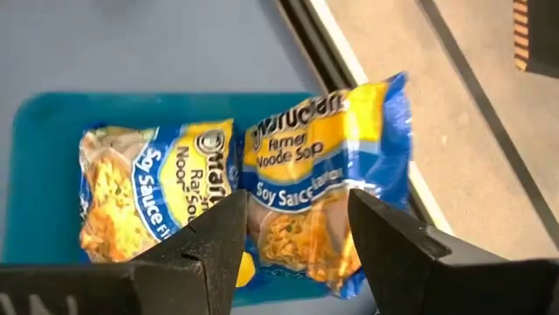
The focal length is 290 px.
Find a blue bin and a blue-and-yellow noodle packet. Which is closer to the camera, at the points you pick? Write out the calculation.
Blue bin: at (55, 116), depth ≈ 17.0 cm
Blue-and-yellow noodle packet: at (330, 147), depth ≈ 14.3 cm
Depths: 14.3 < 17.0
Answer: blue-and-yellow noodle packet
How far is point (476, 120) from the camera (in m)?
1.285
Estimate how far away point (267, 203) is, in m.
0.182
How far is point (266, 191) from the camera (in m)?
0.184
